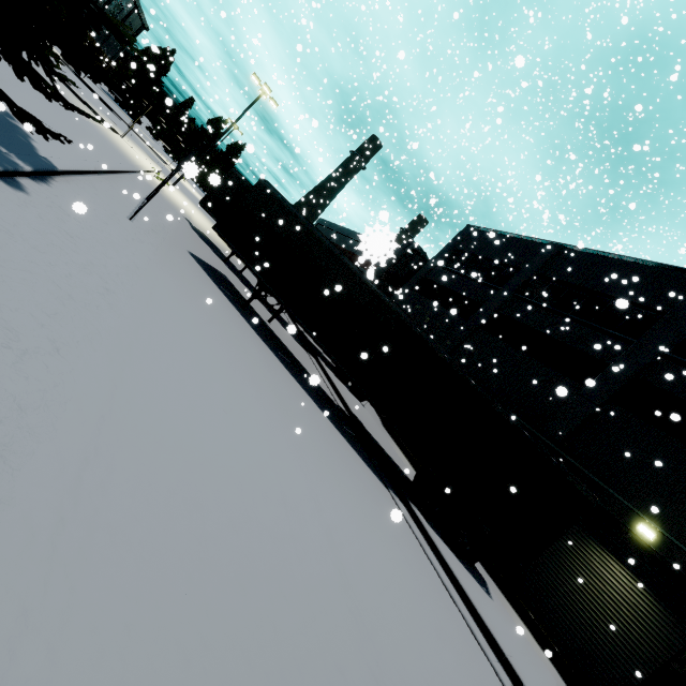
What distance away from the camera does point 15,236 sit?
4719 mm

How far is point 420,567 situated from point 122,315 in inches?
311

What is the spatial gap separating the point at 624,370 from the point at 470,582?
37.6 ft

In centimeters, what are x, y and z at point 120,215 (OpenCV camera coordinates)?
(-618, -353, 952)

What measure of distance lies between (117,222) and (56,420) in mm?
7568

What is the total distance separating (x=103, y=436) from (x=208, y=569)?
65.9 inches

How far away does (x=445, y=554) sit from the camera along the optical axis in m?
8.77

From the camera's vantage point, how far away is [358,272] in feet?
38.7

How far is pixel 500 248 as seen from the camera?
24.2m

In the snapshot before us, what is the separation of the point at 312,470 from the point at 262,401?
6.15ft

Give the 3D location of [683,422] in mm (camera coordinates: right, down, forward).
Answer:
(12356, 2899, 12453)

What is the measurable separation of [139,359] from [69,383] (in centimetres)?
145

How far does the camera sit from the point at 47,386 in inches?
130

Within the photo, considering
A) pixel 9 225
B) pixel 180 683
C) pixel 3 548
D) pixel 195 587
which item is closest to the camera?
pixel 3 548

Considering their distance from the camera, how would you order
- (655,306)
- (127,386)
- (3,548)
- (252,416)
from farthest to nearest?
(655,306), (252,416), (127,386), (3,548)

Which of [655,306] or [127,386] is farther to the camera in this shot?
[655,306]

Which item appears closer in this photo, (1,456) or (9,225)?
(1,456)

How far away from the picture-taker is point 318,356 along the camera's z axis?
18203 mm

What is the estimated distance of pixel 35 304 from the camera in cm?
398

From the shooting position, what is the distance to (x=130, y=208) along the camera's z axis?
1105cm

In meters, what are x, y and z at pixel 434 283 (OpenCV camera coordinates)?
(7.04, -4.57, 26.34)

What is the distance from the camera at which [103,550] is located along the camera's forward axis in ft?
8.70

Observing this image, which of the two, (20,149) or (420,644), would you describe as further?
(20,149)
